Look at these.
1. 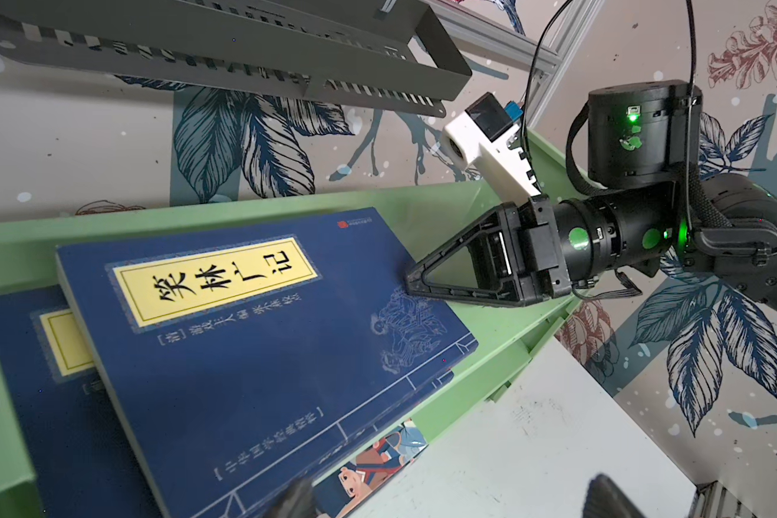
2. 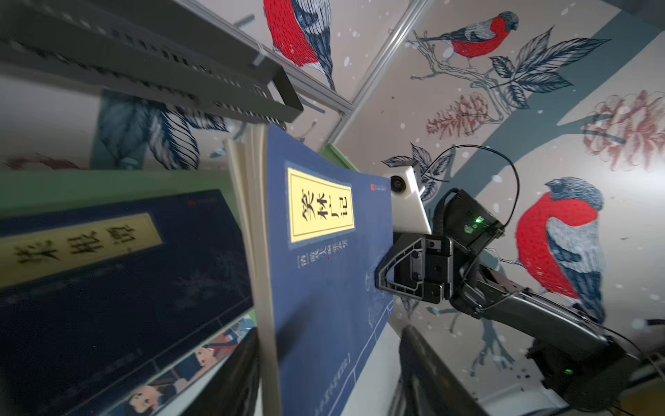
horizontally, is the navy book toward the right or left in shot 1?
left

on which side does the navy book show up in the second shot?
left

